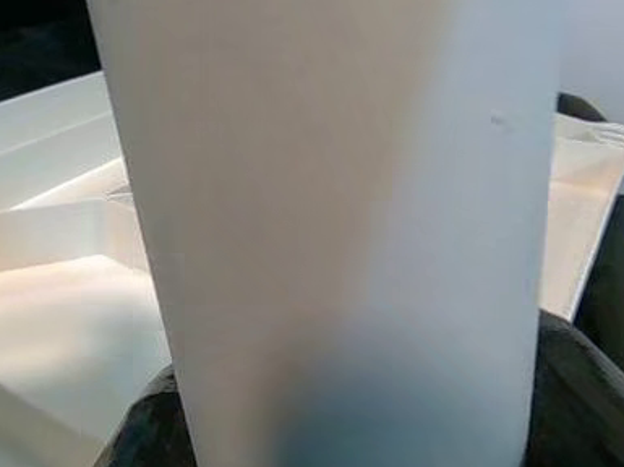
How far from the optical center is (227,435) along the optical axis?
0.197 ft

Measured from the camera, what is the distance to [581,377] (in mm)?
65

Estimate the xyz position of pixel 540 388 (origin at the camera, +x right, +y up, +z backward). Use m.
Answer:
(0.023, -0.015, -0.066)

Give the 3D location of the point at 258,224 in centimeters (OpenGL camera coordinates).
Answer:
(-0.4, 0.1, -5.4)

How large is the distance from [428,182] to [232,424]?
0.03 m

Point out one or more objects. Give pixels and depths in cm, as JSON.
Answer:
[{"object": "leg", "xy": [337, 213], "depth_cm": 5.3}]

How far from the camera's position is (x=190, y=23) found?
0.05 metres

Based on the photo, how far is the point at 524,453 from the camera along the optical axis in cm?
6.4

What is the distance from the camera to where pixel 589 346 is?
2.80 inches

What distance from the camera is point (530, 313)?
6.1 centimetres

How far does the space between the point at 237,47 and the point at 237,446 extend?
3.5 centimetres

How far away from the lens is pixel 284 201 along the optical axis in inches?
2.08

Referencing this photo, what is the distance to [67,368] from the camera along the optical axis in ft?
0.78

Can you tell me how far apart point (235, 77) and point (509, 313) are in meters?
0.03
